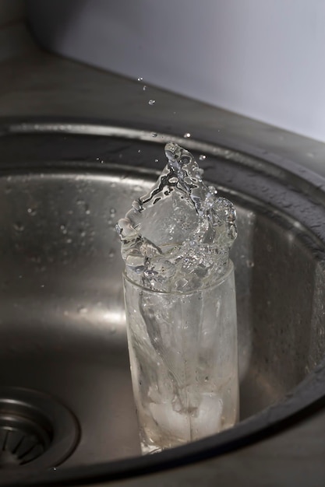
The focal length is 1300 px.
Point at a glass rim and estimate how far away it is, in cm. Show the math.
Pixel: (185, 292)
Opposite edges: (123, 279), (227, 278)
Span in pixels = √((227 - 123)² + (279 - 278)²) = 104 px
Actual span ≈ 6.3 cm
Depth = focal length × actual span / span in pixels = 1300 × 6.3 / 104 = 78.8 cm
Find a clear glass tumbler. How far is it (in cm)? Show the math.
Pixel: (182, 361)
Opposite edges: (178, 445), (185, 292)
Span in pixels = √((185 - 178)² + (445 - 292)²) = 153 px
Actual span ≈ 9.3 cm
Depth = focal length × actual span / span in pixels = 1300 × 9.3 / 153 = 79.0 cm
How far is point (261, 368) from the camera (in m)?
0.902
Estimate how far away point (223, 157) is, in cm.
95.5
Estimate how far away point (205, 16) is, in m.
1.022
